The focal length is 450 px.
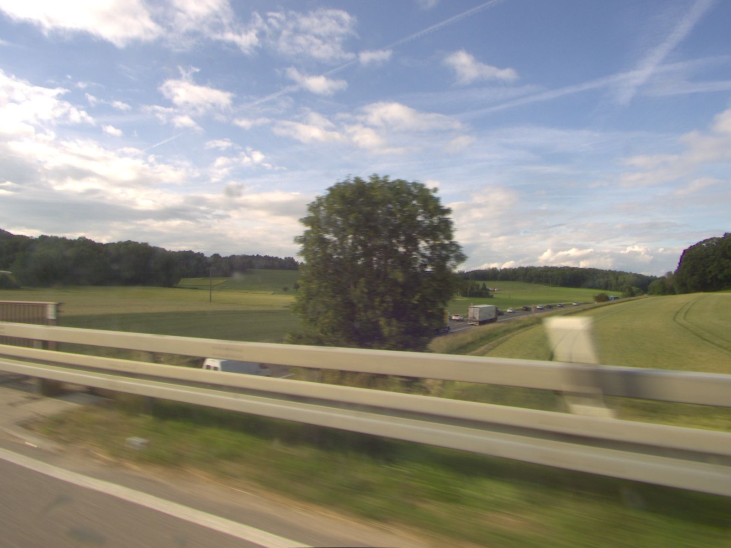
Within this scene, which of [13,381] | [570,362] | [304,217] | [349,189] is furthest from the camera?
[570,362]

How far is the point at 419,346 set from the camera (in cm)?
2291

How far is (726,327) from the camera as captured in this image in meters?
68.3

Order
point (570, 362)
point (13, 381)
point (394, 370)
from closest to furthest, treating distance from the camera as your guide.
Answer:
point (13, 381) → point (394, 370) → point (570, 362)

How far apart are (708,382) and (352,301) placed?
84.7 ft

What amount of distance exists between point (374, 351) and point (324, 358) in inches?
103

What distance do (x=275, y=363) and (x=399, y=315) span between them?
2483 centimetres

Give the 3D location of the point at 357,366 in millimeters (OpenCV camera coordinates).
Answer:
(-454, 4821, 24400)

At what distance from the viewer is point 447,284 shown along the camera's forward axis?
24720 mm

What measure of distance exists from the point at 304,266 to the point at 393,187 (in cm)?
683

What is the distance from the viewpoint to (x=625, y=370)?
3786 centimetres

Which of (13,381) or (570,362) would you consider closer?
(13,381)

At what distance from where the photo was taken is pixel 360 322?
24.1 meters

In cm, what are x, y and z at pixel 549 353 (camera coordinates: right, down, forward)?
(1965, 819, 4882)

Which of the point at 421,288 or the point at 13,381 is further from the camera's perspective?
the point at 421,288

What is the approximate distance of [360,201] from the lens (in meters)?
24.5

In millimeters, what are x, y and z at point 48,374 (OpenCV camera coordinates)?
(-3962, 1202, 5395)

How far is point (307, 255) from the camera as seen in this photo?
85.4 ft

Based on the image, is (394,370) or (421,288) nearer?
(394,370)

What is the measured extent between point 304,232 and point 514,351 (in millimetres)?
34445

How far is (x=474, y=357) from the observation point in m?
50.0

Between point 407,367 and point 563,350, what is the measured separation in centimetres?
3509

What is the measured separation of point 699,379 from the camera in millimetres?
32898
